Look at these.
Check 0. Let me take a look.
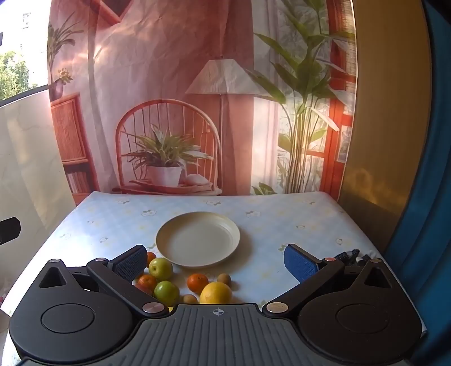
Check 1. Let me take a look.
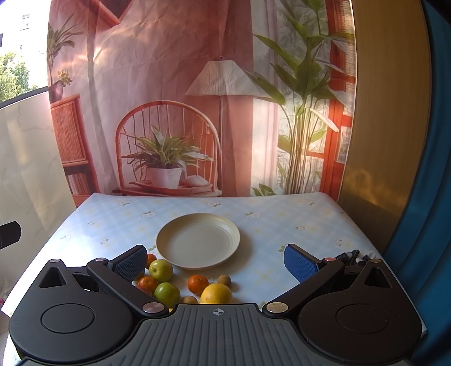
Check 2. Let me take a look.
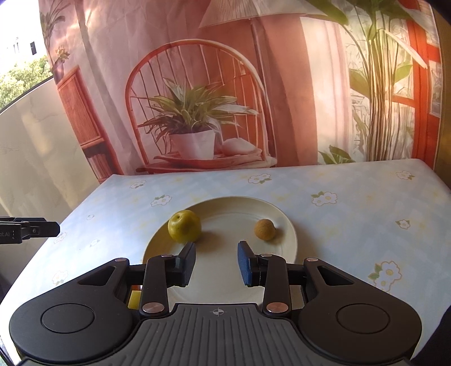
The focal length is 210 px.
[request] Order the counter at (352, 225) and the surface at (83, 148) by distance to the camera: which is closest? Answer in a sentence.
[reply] Depth-wise, of the counter at (352, 225) and the surface at (83, 148), the nearer is the counter at (352, 225).
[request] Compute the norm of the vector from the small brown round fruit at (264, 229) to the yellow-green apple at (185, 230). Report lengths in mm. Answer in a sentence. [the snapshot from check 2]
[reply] The yellow-green apple at (185, 230) lies at a distance from the small brown round fruit at (264, 229) of about 108 mm.
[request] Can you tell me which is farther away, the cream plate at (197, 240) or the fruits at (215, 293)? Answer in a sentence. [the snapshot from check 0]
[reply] Comparing the fruits at (215, 293) and the cream plate at (197, 240), the more distant object is the cream plate.
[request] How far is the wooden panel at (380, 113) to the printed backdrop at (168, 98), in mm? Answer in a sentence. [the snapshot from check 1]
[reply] In the real scene, the wooden panel at (380, 113) and the printed backdrop at (168, 98) are separated by 771 mm, point to point.
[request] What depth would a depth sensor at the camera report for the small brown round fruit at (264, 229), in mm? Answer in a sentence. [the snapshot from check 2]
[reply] The z-distance from the camera to the small brown round fruit at (264, 229) is 265 mm.
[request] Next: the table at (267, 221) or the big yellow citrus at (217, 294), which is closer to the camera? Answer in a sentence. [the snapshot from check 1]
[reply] Weighing the table at (267, 221) against the big yellow citrus at (217, 294) for camera distance, the nearer is the big yellow citrus.
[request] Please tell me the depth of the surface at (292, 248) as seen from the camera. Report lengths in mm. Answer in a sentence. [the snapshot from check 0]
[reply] Measured from the camera, the surface at (292, 248) is 121 mm away.
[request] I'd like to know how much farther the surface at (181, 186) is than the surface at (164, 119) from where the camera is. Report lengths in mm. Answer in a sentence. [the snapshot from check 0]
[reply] The surface at (181, 186) is more remote from the camera than the surface at (164, 119) by 129 mm.
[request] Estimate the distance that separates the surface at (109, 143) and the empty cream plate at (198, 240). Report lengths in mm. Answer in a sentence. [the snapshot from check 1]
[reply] The direct distance between the surface at (109, 143) and the empty cream plate at (198, 240) works out to 560 mm.
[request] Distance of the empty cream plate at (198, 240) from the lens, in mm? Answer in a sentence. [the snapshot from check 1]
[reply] The empty cream plate at (198, 240) lies at roughly 524 mm from the camera.
